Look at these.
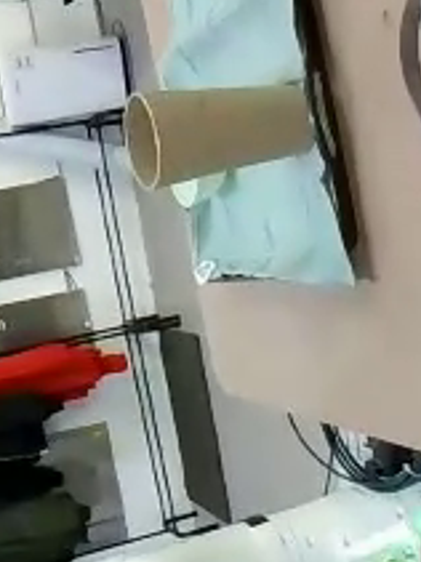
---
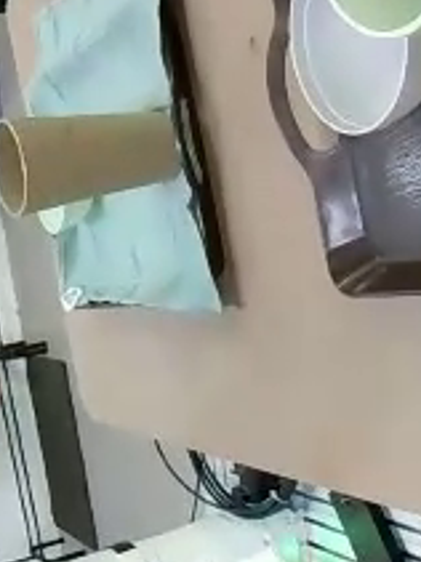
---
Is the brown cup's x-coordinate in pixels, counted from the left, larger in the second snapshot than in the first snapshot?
no

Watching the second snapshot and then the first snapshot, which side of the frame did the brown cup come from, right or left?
left

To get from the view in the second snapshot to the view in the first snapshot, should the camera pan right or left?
left

